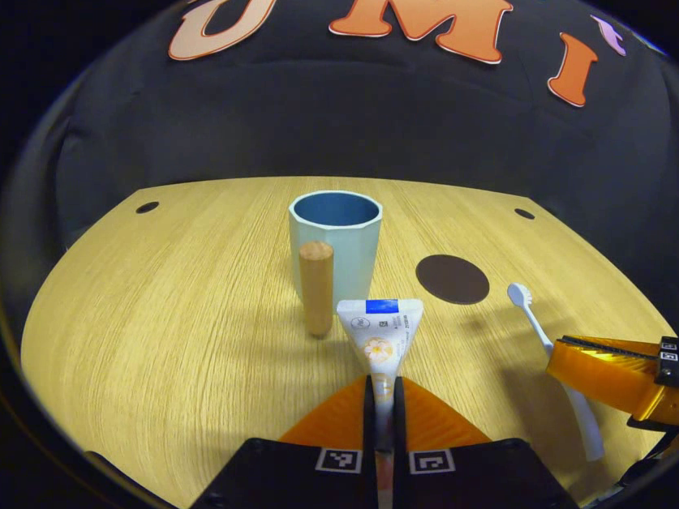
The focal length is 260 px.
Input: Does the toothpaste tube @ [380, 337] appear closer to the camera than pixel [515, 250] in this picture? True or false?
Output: True.
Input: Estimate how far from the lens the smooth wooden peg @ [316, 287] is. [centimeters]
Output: 19.0 centimeters.
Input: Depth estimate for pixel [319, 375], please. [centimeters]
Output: 20.1 centimeters.
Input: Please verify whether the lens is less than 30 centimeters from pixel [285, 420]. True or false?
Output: True.
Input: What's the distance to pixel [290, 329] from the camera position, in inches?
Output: 9.5 inches.
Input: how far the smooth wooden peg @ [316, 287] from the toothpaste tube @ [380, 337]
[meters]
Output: 0.067 meters.
